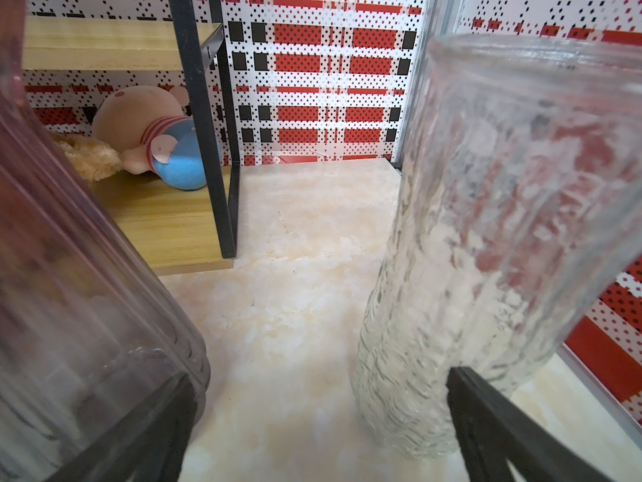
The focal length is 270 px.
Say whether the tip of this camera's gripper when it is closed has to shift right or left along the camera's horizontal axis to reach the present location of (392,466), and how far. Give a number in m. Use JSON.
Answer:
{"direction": "right", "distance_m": 0.043}

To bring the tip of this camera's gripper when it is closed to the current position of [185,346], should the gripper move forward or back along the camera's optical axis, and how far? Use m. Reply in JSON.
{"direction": "forward", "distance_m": 0.053}

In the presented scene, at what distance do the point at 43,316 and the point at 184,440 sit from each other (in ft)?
0.192

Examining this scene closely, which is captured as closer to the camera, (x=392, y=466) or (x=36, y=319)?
(x=36, y=319)

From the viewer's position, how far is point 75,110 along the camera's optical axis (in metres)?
0.388

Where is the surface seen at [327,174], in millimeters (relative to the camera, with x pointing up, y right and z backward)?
(101, 10, -438)

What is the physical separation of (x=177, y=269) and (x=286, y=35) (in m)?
0.339

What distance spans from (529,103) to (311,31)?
0.420 m

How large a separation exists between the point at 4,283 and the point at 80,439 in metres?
0.074

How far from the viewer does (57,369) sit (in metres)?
0.093

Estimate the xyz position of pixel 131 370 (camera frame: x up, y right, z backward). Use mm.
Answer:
(-52, -81, -115)

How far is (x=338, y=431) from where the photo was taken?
17.7cm

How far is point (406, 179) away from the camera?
0.095m

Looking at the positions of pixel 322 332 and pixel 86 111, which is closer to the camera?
pixel 322 332

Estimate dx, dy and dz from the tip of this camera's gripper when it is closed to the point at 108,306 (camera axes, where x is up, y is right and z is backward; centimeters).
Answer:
(2.6, -8.2, -0.8)

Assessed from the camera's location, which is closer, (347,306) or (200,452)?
(200,452)

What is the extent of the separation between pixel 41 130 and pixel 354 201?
0.327 metres

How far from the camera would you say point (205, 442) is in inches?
6.63

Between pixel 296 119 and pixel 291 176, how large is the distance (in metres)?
0.102

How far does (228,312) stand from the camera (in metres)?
0.238

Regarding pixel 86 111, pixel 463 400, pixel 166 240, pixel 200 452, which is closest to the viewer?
pixel 463 400

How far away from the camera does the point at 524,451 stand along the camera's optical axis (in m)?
0.064

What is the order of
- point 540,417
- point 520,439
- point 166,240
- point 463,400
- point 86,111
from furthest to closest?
point 86,111 → point 166,240 → point 540,417 → point 463,400 → point 520,439

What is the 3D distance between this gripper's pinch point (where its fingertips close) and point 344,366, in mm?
120

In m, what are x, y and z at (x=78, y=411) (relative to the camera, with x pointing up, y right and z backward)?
(-0.061, -0.094, -0.104)

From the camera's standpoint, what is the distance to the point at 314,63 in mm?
412

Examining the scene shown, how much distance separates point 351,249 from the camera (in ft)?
1.003
